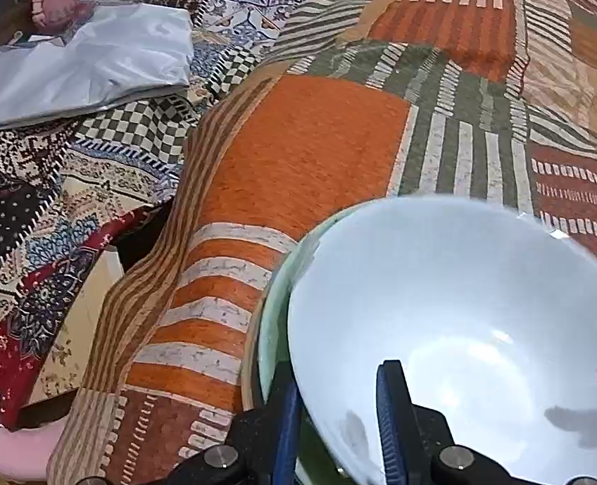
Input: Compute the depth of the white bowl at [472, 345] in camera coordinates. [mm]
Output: 168 mm.
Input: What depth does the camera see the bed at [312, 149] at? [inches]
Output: Roughly 11.2 in.
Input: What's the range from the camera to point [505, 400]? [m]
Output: I'd say 0.153 m.
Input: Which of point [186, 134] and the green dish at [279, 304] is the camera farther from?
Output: I'd go with point [186, 134].
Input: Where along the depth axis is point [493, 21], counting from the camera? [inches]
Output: I'd estimate 18.4 in.
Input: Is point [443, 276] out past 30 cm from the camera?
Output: No
